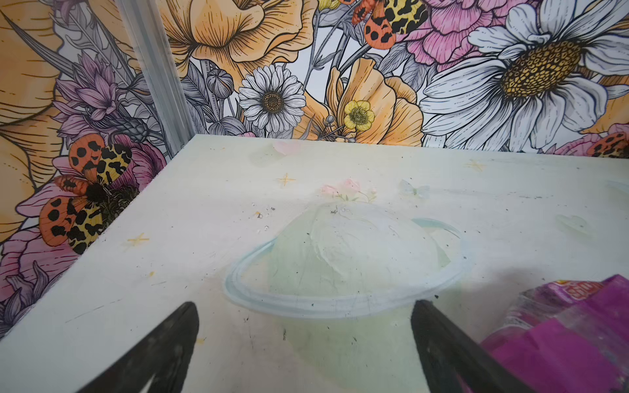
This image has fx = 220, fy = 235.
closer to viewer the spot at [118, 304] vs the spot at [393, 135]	spot at [118, 304]
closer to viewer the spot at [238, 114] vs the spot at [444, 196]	spot at [444, 196]
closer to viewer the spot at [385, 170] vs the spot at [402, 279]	spot at [402, 279]
